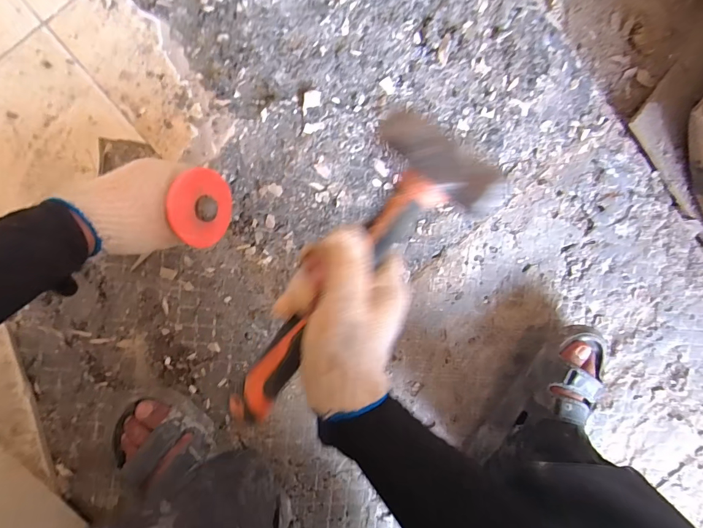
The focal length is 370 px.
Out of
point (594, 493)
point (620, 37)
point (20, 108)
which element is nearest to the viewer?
point (594, 493)

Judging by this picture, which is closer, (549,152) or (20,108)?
(20,108)

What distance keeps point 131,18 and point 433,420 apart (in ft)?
2.063

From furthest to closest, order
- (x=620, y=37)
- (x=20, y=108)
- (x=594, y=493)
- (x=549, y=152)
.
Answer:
(x=620, y=37), (x=549, y=152), (x=20, y=108), (x=594, y=493)

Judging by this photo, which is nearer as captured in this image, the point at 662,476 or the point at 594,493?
the point at 594,493

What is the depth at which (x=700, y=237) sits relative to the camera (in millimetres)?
644

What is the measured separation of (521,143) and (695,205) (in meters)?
0.347

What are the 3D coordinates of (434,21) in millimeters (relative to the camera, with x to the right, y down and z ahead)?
(106, -307, 475)

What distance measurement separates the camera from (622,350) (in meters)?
0.566

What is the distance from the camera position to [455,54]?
0.480m

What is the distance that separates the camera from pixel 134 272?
0.461 m

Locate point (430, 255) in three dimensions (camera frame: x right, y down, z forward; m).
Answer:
(0.107, -0.011, 0.506)

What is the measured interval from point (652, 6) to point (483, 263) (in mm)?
511

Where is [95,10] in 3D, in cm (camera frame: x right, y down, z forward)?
(-29.0, -28.6, 42.3)

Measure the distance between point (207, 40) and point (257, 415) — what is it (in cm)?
43.0

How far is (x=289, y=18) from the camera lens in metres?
0.455

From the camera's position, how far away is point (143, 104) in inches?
17.17

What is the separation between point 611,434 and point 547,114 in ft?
1.612

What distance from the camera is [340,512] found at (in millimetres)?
527

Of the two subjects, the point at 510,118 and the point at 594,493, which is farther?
the point at 510,118

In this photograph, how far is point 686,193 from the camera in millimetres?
604

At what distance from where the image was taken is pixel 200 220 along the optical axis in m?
0.371

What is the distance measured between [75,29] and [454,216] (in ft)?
1.636
